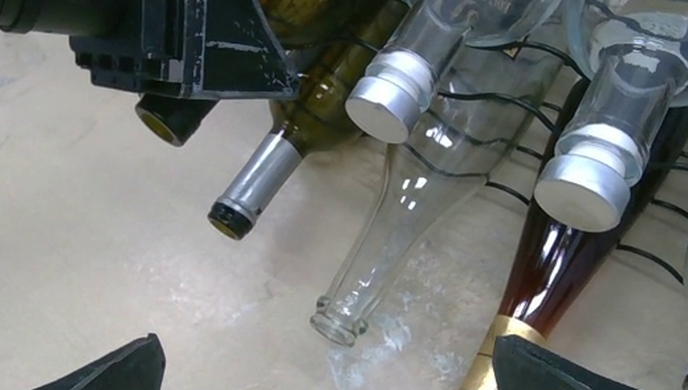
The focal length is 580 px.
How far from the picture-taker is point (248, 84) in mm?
284

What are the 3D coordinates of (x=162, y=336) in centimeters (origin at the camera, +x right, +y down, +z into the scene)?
(-12.5, 9.7, 39.0)

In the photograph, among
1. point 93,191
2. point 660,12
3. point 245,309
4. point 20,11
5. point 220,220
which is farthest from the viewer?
point 93,191

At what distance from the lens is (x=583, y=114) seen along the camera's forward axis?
0.769 feet

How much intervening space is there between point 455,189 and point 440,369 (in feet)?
0.365

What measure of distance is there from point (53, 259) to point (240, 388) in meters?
0.185

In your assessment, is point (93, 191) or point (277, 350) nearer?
point (277, 350)

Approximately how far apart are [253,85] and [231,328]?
0.580ft

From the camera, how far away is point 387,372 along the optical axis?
1.170 ft

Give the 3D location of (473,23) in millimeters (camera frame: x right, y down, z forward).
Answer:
(62, -83, 280)

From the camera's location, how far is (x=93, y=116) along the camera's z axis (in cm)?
49.4

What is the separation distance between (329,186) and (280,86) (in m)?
0.135

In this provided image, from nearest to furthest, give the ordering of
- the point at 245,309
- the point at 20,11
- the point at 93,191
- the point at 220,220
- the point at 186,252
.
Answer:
the point at 20,11 < the point at 220,220 < the point at 245,309 < the point at 186,252 < the point at 93,191

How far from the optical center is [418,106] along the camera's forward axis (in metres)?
0.256

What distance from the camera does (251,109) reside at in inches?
18.50

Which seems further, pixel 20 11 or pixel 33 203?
pixel 33 203

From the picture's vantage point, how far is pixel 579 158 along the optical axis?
21.7 centimetres

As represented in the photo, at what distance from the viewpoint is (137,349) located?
12.7 cm

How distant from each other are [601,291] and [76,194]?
0.393 meters

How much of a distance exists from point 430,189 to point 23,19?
8.76 inches

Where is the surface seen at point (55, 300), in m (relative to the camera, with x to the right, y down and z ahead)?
(-0.213, 0.077, 0.416)

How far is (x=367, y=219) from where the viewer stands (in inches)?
13.59

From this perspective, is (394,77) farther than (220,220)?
No
